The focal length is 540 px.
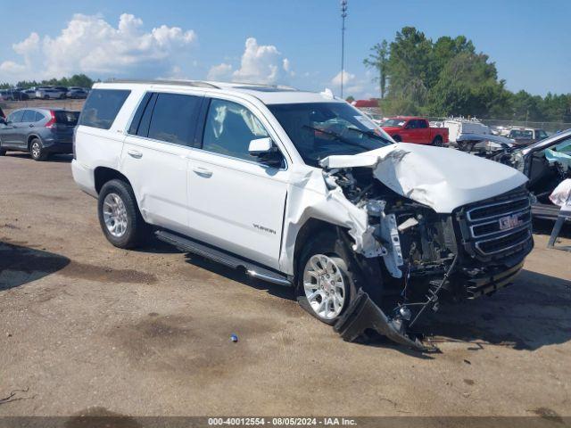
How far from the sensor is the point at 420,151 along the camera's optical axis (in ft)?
16.5

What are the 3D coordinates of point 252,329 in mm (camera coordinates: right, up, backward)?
(-291, -1032, -4797)

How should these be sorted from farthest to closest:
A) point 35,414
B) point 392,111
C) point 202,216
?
1. point 392,111
2. point 202,216
3. point 35,414

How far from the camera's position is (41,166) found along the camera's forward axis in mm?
15320

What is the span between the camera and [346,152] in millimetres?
5223

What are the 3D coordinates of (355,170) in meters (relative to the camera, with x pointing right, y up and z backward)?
(0.63, 0.39, -4.82)

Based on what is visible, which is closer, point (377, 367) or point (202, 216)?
point (377, 367)

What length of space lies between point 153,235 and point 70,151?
37.0 feet

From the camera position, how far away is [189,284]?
5836 millimetres

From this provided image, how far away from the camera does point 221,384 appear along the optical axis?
12.8ft

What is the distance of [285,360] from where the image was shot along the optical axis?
168 inches

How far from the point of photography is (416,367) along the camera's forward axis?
4219 mm

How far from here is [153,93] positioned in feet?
21.1

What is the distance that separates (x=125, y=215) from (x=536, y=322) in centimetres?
478

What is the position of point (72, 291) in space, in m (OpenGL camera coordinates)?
(-2.19, -0.79, -5.52)

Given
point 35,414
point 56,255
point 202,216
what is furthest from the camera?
point 56,255

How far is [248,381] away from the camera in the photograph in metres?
3.96

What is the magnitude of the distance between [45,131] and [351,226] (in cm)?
1459

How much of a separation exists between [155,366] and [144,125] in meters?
3.25

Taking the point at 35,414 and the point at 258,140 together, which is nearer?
the point at 35,414

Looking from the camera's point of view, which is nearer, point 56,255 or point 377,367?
point 377,367

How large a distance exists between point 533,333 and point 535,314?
0.50m

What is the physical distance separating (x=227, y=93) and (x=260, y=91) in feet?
1.23
